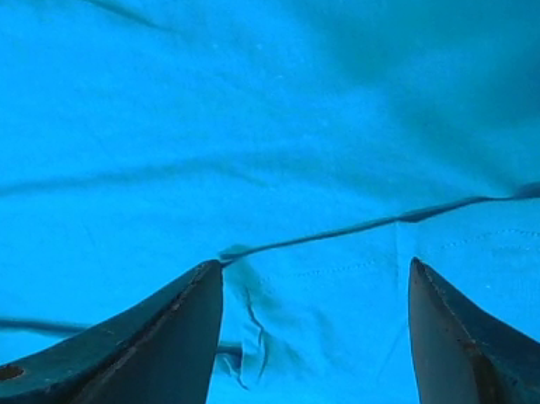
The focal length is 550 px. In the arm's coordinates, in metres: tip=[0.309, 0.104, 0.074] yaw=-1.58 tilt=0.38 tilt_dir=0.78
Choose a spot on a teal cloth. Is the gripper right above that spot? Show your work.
Teal cloth: pixel (293, 82)
Where the gripper would land: (365, 163)
Error right in the image: about -0.025 m
Error up in the image: about 0.029 m
Image right, in the arm's axes = (cos(yaw), sin(yaw)) = (cos(-1.58), sin(-1.58)) = (-0.009, -1.000)
Image up, in the arm's axes = (-sin(yaw), cos(yaw)) = (1.000, -0.009)
Move = error right * image right + error up * image up = -0.025 * (-0.009, -1.000) + 0.029 * (1.000, -0.009) = (0.029, 0.025) m
New position = tip + move = (0.309, 0.104) + (0.029, 0.025) = (0.338, 0.129) m
Distance to move = sqrt(0.029^2 + 0.025^2) = 0.038 m
Lined up (within 0.02 m)? 0.038 >= 0.02, so no
